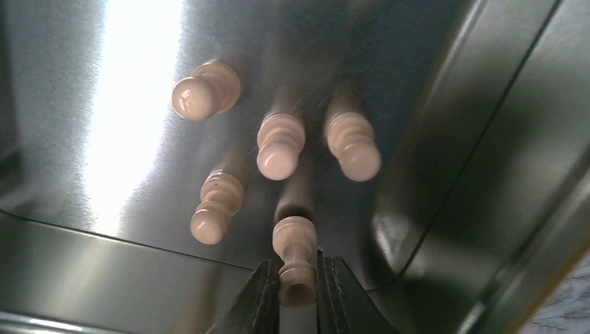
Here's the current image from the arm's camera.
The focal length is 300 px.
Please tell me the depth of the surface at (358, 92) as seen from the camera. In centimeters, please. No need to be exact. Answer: The surface at (358, 92) sits about 10 cm away.
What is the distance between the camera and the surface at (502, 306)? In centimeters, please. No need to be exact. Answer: That's 8 cm.
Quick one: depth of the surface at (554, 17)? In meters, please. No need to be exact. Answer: The depth is 0.09 m.
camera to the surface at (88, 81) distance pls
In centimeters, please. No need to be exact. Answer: 10 cm or so.
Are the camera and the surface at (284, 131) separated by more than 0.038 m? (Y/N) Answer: Y
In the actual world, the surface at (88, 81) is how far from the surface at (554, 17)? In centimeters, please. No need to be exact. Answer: ~15 cm
